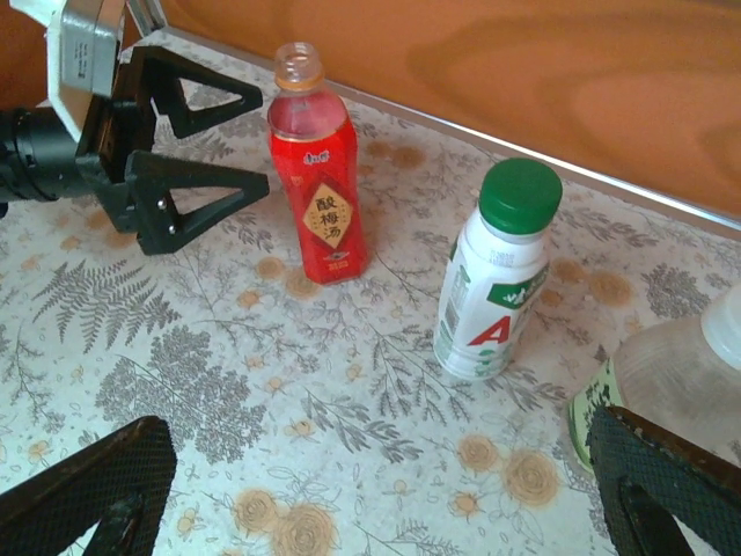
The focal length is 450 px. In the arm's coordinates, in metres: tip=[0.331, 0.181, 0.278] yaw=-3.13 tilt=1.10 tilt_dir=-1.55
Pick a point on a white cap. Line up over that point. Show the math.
White cap: pixel (721, 317)
Spot straight below the gripper: (390, 553)
Error right in the image: about 0.144 m
Error up in the image: about 0.066 m
Image right, in the arm's axes = (cos(yaw), sin(yaw)) = (cos(-3.13), sin(-3.13)) = (-1.000, -0.012)
Image up, in the arm's axes = (-sin(yaw), cos(yaw)) = (0.012, -1.000)
Move = error right * image right + error up * image up = 0.144 * (-1.000, -0.012) + 0.066 * (0.012, -1.000) = (-0.143, -0.068) m
Target = tip + move = (0.331, 0.181) + (-0.143, -0.068) = (0.188, 0.113) m
Distance to move = sqrt((-0.143)^2 + (-0.068)^2) = 0.158 m
Lined up before the move (within 0.02 m)? 0.158 >= 0.02, so no
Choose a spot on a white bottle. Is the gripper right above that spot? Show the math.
White bottle: pixel (498, 266)
Spot straight below the gripper: (390, 553)
Error right in the image: about 0.065 m
Error up in the image: about 0.123 m
Image right, in the arm's axes = (cos(yaw), sin(yaw)) = (cos(-3.13), sin(-3.13)) = (-1.000, -0.012)
Image up, in the arm's axes = (-sin(yaw), cos(yaw)) = (0.012, -1.000)
Move = error right * image right + error up * image up = 0.065 * (-1.000, -0.012) + 0.123 * (0.012, -1.000) = (-0.064, -0.124) m
Target = tip + move = (0.331, 0.181) + (-0.064, -0.124) = (0.267, 0.057) m
Distance to move = sqrt((-0.064)^2 + (-0.124)^2) = 0.140 m
Lined up (within 0.02 m)? 0.140 >= 0.02, so no
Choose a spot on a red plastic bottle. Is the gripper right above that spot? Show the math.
Red plastic bottle: pixel (313, 132)
Spot straight below the gripper: (390, 553)
Error right in the image: about -0.042 m
Error up in the image: about 0.224 m
Image right, in the arm's axes = (cos(yaw), sin(yaw)) = (cos(-3.13), sin(-3.13)) = (-1.000, -0.012)
Image up, in the arm's axes = (-sin(yaw), cos(yaw)) = (0.012, -1.000)
Move = error right * image right + error up * image up = -0.042 * (-1.000, -0.012) + 0.224 * (0.012, -1.000) = (0.045, -0.223) m
Target = tip + move = (0.331, 0.181) + (0.045, -0.223) = (0.376, -0.042) m
Distance to move = sqrt(0.045^2 + (-0.223)^2) = 0.227 m
Lined up (within 0.02 m)? 0.227 >= 0.02, so no
